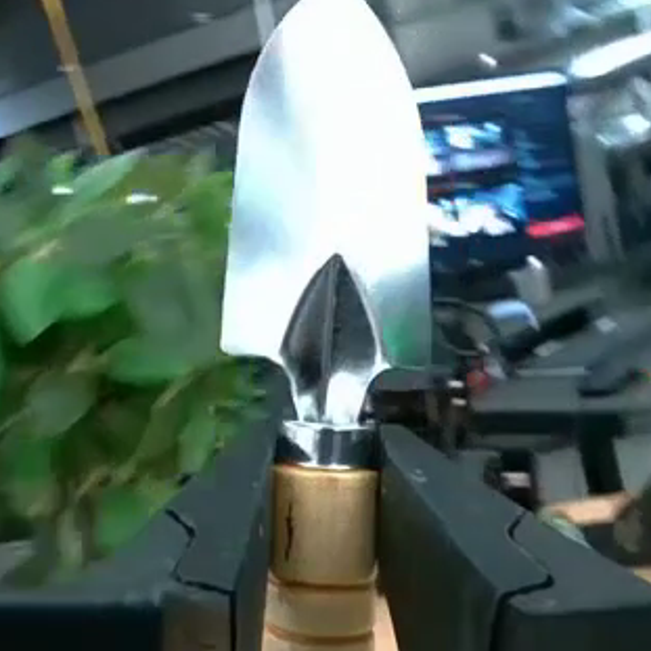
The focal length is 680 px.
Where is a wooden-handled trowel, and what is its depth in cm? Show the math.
Position in the image: (325, 310)
Edges: (222, 342), (430, 342)
Size in the image = 430 − 222 = 208 px
Physical size ≈ 3.3 cm
Depth = focal length × physical size / size in the image = 680 × 3.3 / 208 = 10.8 cm
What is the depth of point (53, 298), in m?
0.22
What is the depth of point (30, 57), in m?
3.43
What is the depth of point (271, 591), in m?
0.10
